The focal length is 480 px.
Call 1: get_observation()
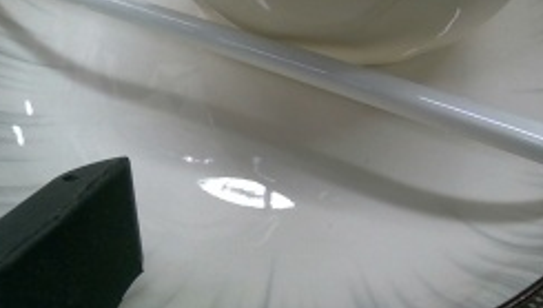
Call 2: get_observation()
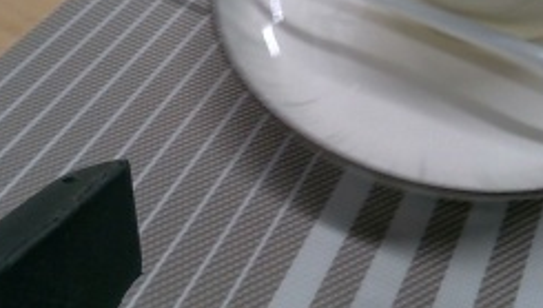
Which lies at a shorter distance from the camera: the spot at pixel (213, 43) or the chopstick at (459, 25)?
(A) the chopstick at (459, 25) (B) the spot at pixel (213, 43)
A
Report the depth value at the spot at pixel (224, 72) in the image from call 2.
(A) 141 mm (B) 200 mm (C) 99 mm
B
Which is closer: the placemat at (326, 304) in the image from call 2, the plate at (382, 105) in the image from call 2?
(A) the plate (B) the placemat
B
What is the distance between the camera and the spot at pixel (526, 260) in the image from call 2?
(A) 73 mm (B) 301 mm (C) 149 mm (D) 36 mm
C
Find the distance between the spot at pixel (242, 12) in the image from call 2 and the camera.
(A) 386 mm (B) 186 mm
B
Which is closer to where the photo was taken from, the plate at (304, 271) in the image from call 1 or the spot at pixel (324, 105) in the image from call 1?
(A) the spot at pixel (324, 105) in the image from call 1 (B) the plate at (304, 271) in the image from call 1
B
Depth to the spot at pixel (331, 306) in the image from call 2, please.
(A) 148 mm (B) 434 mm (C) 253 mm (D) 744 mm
A
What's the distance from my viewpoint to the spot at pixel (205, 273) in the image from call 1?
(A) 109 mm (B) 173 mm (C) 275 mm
A
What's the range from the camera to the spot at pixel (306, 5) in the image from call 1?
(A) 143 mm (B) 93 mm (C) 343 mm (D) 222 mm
B
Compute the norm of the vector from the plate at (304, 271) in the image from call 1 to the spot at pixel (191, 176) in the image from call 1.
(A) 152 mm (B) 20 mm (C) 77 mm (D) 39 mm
D
